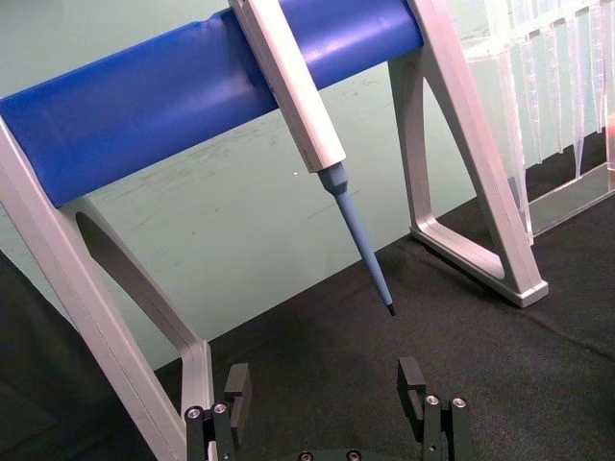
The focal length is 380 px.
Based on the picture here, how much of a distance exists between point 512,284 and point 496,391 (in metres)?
0.088

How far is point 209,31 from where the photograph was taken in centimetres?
22.9

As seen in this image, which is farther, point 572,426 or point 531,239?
point 531,239

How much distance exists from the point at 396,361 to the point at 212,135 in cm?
21.3

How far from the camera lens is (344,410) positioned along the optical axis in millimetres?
270

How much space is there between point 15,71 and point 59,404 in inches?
18.40

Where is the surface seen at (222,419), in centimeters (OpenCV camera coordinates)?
(-3.4, 7.7, 14.9)

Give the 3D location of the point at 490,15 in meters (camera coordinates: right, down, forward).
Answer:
(0.143, -0.164, 0.294)

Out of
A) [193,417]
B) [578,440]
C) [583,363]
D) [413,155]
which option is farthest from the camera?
[413,155]

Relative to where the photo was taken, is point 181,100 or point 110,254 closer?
point 181,100

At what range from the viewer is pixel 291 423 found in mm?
275

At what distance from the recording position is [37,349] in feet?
1.752

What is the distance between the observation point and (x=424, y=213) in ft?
1.342

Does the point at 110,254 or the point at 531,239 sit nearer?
the point at 110,254

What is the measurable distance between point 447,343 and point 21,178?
30.2cm

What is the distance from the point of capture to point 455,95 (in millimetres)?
258

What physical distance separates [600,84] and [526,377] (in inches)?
13.07

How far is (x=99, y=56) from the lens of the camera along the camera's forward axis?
0.533 metres

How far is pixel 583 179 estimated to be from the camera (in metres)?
0.382

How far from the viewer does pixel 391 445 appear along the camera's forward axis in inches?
9.28

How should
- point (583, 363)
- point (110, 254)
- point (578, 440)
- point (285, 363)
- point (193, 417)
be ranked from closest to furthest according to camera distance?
1. point (193, 417)
2. point (578, 440)
3. point (583, 363)
4. point (110, 254)
5. point (285, 363)

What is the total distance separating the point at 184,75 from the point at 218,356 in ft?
0.865

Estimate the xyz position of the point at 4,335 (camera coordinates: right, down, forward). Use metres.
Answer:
(-0.418, 0.152, 0.514)
